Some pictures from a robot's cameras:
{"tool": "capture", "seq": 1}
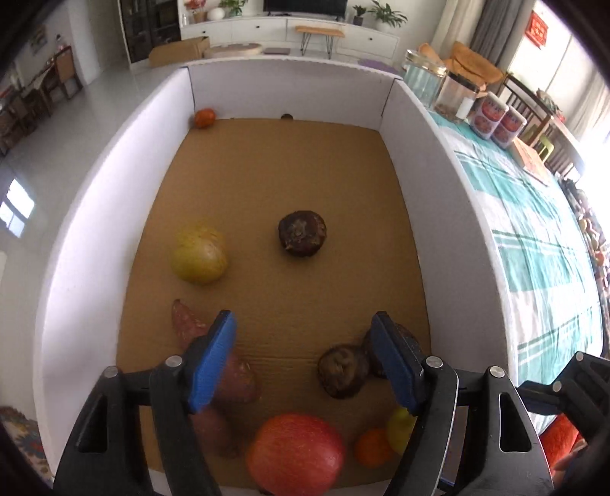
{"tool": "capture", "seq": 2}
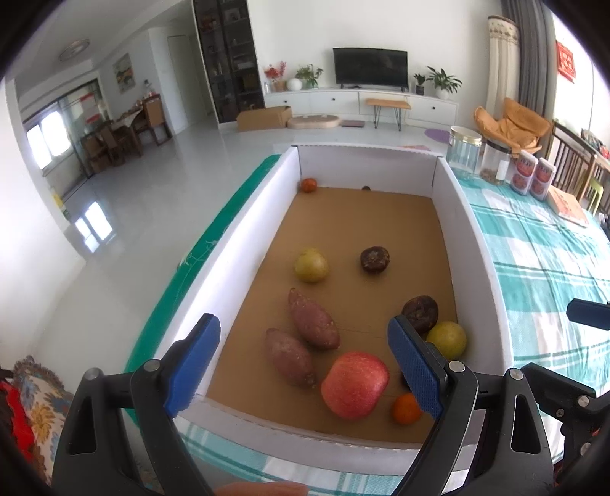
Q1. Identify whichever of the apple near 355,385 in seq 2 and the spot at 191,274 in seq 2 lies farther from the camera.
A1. the spot at 191,274 in seq 2

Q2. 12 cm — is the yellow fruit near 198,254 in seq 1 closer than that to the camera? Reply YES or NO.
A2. NO

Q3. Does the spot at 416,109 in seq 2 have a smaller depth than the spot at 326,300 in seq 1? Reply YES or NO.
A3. NO

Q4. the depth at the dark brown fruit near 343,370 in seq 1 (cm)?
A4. roughly 13.7 cm

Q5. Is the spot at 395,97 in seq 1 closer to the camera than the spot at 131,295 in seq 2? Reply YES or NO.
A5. YES

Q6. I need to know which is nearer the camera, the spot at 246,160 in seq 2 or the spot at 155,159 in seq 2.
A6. the spot at 246,160 in seq 2

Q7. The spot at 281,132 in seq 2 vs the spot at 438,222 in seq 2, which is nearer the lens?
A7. the spot at 438,222 in seq 2

